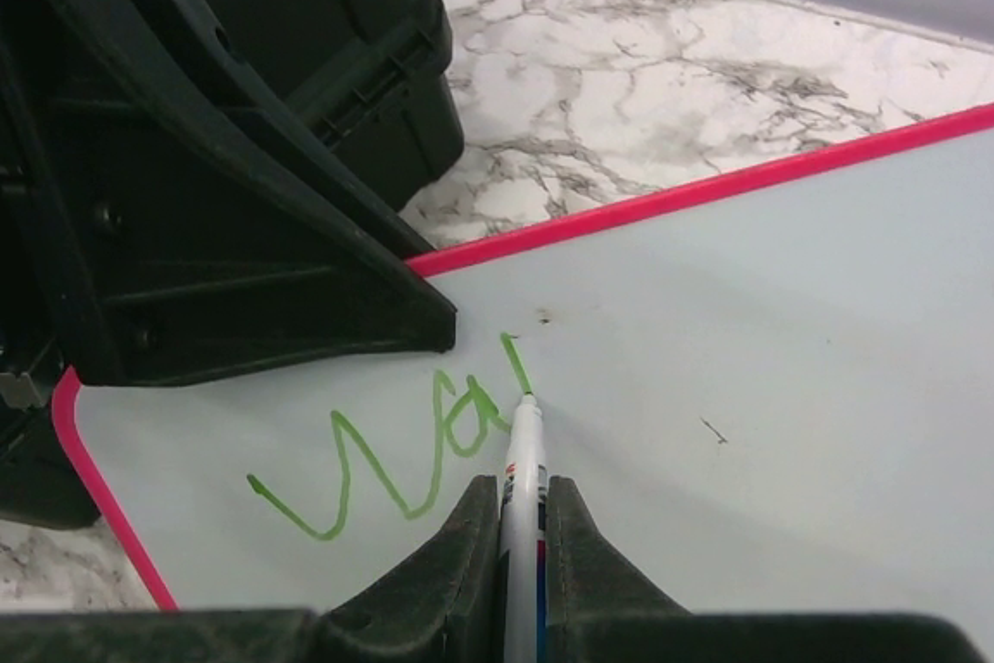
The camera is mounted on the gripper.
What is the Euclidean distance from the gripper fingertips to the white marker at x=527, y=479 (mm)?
4
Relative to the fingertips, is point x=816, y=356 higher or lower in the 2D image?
Higher.
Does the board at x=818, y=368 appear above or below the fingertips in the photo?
Above.
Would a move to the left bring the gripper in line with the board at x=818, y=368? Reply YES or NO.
NO.
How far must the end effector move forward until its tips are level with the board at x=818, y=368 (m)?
0.048
